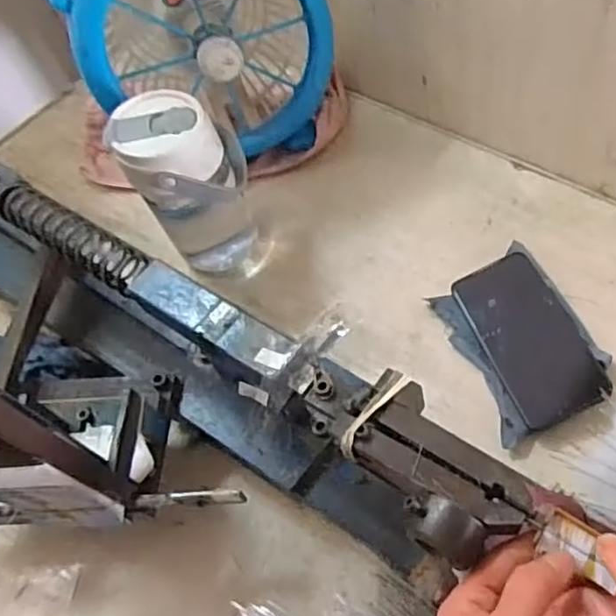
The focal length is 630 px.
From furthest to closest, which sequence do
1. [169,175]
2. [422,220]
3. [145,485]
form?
[422,220]
[169,175]
[145,485]

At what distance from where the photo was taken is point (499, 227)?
1.964 ft

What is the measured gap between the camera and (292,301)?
621mm

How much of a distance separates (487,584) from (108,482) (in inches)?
9.54

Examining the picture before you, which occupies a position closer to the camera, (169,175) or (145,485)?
(145,485)

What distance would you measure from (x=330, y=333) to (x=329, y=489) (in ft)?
0.435

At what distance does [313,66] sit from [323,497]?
431mm

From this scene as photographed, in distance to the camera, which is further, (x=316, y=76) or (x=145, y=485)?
(x=316, y=76)

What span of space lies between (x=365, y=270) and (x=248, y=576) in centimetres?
28.9

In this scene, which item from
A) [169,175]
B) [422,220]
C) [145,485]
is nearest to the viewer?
[145,485]

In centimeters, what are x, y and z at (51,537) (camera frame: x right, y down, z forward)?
(-20.6, 19.4, 57.1)

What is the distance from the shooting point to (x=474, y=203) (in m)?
0.626

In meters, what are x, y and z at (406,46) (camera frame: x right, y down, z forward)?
(0.107, -0.270, 0.651)

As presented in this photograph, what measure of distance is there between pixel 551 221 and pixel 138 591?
485mm

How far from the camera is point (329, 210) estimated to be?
0.664m

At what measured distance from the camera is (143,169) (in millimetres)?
522

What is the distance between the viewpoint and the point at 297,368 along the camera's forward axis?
387mm

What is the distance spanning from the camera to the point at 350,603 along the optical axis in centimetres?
44.3

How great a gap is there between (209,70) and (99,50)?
8.9 centimetres

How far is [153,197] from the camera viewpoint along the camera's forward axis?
573 mm

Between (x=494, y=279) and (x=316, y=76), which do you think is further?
(x=316, y=76)

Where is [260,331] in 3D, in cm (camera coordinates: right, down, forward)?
(-2.5, 1.6, 40.2)

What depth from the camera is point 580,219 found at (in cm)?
58.9
